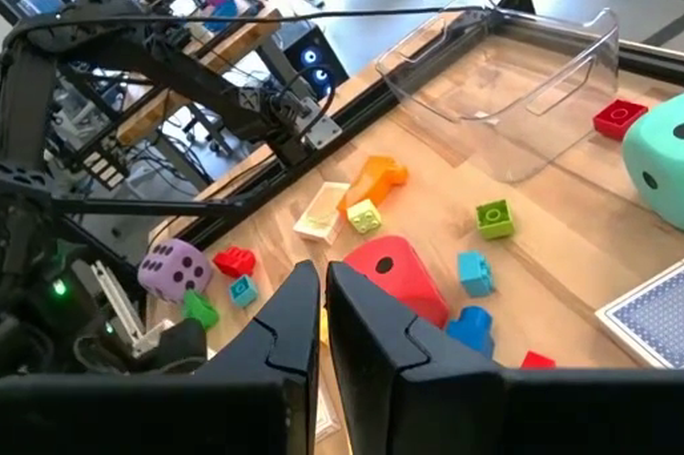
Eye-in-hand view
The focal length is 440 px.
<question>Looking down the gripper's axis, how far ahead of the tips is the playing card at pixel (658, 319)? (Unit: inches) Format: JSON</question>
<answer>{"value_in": 6.4}</answer>
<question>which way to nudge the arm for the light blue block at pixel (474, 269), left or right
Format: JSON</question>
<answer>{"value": "right"}</answer>
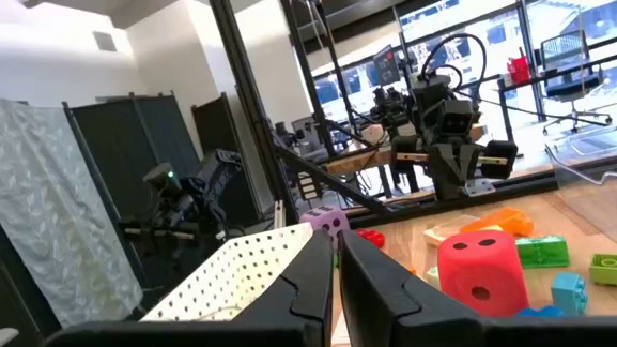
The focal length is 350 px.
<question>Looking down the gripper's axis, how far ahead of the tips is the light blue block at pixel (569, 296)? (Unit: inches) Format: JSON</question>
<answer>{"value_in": 7.3}</answer>
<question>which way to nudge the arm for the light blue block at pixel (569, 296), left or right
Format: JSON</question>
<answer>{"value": "right"}</answer>
